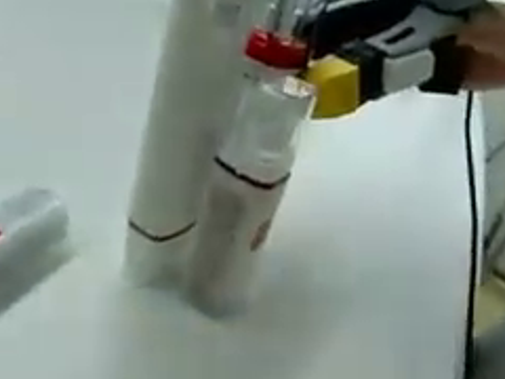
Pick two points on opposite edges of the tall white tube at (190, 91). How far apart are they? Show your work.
Physical span ≈ 3.4 cm
Opposite edges: (155, 83), (233, 101)
Span in pixels = √((233 - 155)² + (101 - 83)²) = 80 px
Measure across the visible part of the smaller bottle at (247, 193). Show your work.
Physical span ≈ 3.2 cm
Opposite edges: (209, 181), (279, 204)
Span in pixels = √((279 - 209)² + (204 - 181)²) = 74 px
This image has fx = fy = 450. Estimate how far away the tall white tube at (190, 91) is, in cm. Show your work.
Distance from the camera = focal length × physical span / span in pixels = 450 × 3.4 / 80 = 19.1 cm
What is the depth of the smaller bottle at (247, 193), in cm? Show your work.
Distance from the camera = focal length × physical span / span in pixels = 450 × 3.2 / 74 = 19.5 cm
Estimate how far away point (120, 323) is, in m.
0.21
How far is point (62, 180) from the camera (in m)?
0.30
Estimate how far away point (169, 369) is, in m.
0.20
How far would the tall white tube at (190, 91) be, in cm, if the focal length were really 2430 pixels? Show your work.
Distance from the camera = focal length × physical span / span in pixels = 2430 × 3.4 / 80 = 103.3 cm
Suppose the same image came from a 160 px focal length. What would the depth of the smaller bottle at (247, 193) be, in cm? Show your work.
Distance from the camera = focal length × physical span / span in pixels = 160 × 3.2 / 74 = 6.9 cm
